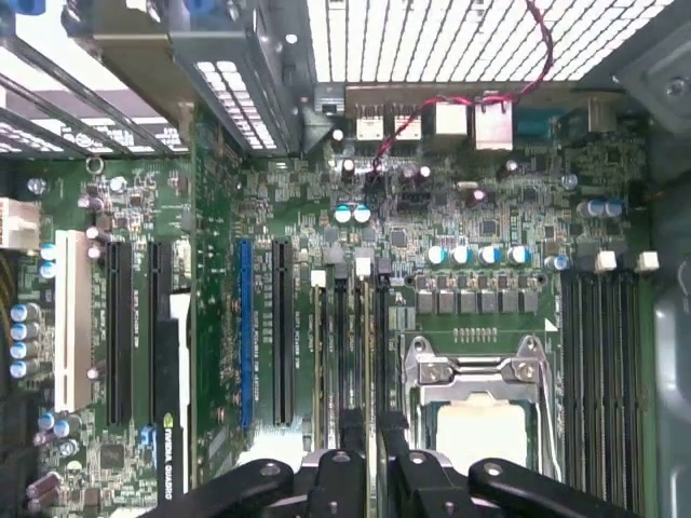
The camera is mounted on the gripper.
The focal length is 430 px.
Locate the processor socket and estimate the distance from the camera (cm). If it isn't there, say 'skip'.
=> (474, 398), 20.7 centimeters
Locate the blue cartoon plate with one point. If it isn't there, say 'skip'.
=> skip
